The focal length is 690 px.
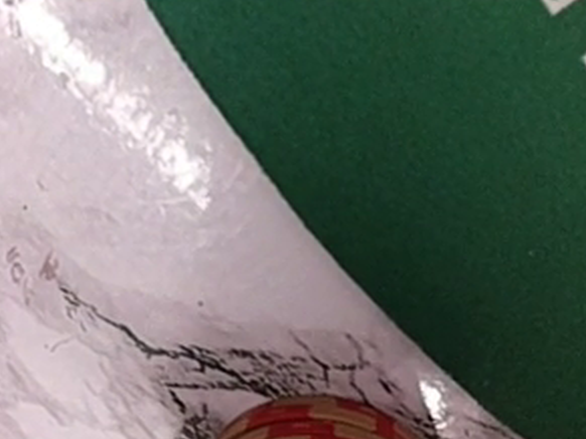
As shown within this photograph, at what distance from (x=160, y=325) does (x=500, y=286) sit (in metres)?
0.053

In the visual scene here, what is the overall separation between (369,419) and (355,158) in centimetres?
4.1

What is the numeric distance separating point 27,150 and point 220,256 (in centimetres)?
3.4

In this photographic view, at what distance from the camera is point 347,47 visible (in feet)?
0.286

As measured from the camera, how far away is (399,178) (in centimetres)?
9.2

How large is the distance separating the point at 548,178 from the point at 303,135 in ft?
0.111

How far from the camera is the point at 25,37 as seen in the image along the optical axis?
0.311 ft

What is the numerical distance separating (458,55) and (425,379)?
50 millimetres

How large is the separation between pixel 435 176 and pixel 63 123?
0.178 ft

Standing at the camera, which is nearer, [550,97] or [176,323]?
[550,97]

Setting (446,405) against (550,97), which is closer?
(550,97)

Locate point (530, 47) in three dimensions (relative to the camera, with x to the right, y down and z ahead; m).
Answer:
(0.031, -0.022, 0.084)

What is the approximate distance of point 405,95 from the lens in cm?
8.8

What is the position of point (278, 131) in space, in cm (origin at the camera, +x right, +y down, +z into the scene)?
(-0.2, -1.2, 9.2)

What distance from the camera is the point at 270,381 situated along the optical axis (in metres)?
0.109

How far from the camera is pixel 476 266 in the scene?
0.095m

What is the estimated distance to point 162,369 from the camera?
0.366 ft

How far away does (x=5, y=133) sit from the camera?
101 millimetres

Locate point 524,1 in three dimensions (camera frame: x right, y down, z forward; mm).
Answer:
(29, -27, 82)

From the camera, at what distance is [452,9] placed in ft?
0.274
